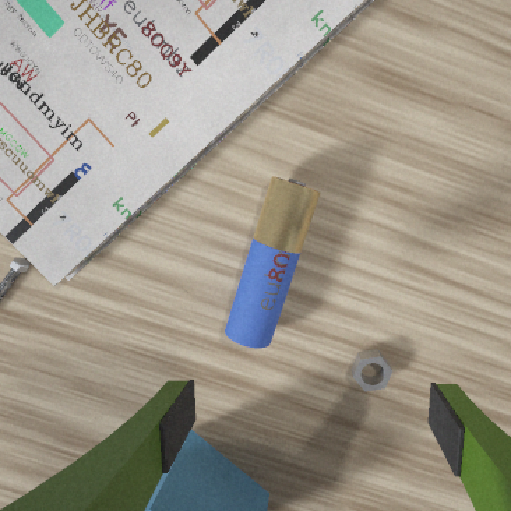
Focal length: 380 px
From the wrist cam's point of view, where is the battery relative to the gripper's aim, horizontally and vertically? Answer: left: 1.6 centimeters, up: 4.1 centimeters
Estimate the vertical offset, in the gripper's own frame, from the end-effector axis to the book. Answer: up: 12.9 centimeters
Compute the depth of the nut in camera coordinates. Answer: about 17.9 centimeters
